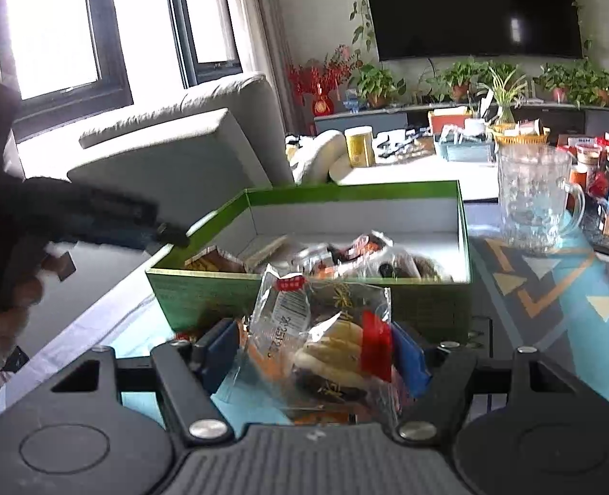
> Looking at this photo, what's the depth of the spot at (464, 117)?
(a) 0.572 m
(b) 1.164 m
(b)
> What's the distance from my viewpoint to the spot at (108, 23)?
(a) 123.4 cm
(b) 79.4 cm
(a)
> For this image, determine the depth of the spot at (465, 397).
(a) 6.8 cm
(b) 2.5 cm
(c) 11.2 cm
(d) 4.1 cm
(a)
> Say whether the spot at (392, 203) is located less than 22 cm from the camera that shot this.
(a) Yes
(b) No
(b)
